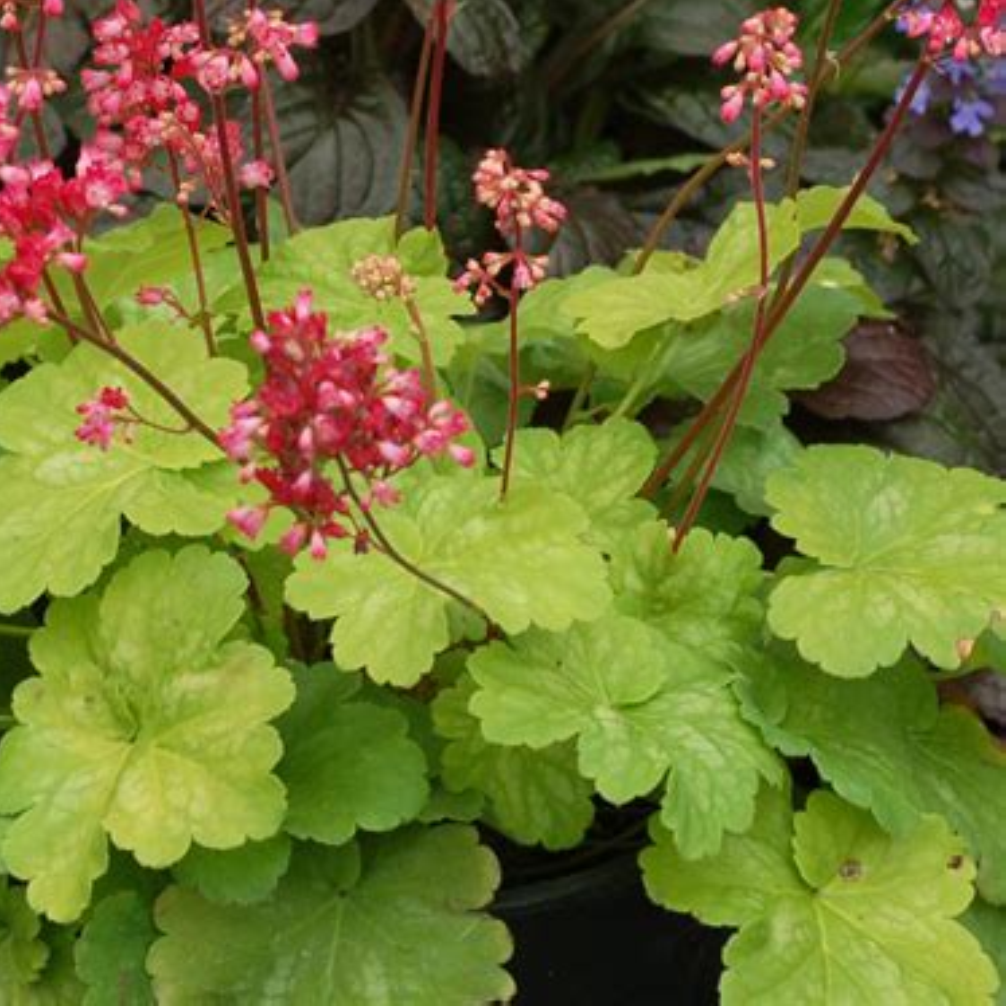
**Relative to the camera, is the red flower cluster at (332, 429) farther off than the lime green leaf at (141, 730)? Write 1 for yes and 0 for no.**
0

**Which is closer to where the photo was taken from, pixel (186, 716) or pixel (490, 127)?**
pixel (186, 716)

**The flower stem at (827, 235) is how far from the camera?**
about 78.3 cm

**From the camera, how far is the hairy stem at (749, 353)?**
about 80.3 cm

**Quick one: depth of pixel (687, 585)?**
about 82.6 cm

**Distance from the lime green leaf at (141, 730) to the red flower cluster at (332, 429)?**
about 14.3 cm

**What's the range from the camera to pixel (603, 525)?**
about 84.1 cm

